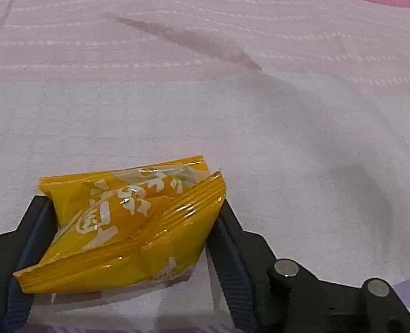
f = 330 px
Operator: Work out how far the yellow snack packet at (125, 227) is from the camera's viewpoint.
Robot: 9.0 cm
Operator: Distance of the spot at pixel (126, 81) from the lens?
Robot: 15.9 cm
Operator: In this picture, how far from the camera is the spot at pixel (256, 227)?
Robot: 13.0 cm
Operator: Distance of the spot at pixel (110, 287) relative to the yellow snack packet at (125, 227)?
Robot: 1.8 cm
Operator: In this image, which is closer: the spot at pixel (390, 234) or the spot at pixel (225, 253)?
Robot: the spot at pixel (225, 253)
